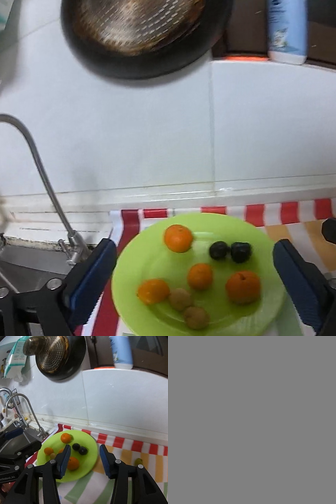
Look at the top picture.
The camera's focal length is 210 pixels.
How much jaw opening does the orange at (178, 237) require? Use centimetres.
Roughly 4.1 cm
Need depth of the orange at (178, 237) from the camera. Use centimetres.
Roughly 27.3 cm
